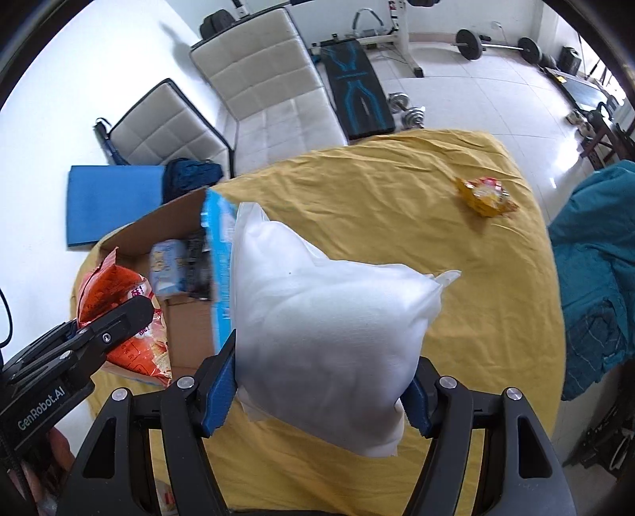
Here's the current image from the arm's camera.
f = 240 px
- How much distance separates the camera from the spot at 314,72 in m?
- 0.698m.
- distance camera the spot at 492,338
I need it in m.
- 0.232m.
- distance the spot at 173,283 and the spot at 164,304
I need it in m.
- 0.074m.
- Range to the spot at 164,304 in m?
- 0.383m.
